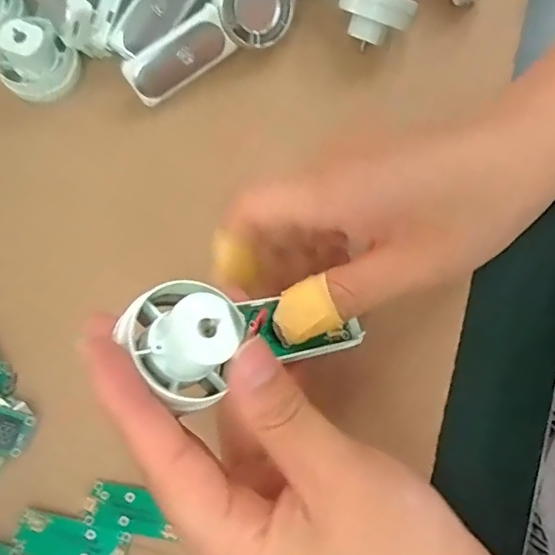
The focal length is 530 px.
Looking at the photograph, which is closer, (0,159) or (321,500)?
(321,500)

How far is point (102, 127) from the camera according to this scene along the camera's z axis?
28.2cm

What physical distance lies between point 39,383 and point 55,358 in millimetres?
13

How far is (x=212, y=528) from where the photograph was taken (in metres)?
0.143

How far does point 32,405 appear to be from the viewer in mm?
250

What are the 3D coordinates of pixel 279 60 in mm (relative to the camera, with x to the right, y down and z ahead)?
(1, -119, 292)

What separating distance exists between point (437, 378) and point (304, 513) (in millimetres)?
125

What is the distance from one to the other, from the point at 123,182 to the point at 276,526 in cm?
19.8

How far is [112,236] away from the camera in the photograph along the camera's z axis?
0.282 meters

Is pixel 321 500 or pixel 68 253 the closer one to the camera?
pixel 321 500

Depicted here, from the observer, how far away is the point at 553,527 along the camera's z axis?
0.778 ft

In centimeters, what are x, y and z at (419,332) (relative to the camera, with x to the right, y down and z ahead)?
(6.9, 2.7, 25.7)

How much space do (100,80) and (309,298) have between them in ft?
0.603

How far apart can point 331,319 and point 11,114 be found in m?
0.212

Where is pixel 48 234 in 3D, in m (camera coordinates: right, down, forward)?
(-0.117, -0.022, 0.276)

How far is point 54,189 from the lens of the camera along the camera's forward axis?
0.280 m

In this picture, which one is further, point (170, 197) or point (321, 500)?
point (170, 197)

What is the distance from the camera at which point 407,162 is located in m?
0.172

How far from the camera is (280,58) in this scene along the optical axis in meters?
0.292

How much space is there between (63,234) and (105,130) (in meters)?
0.059

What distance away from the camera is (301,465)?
15.2cm
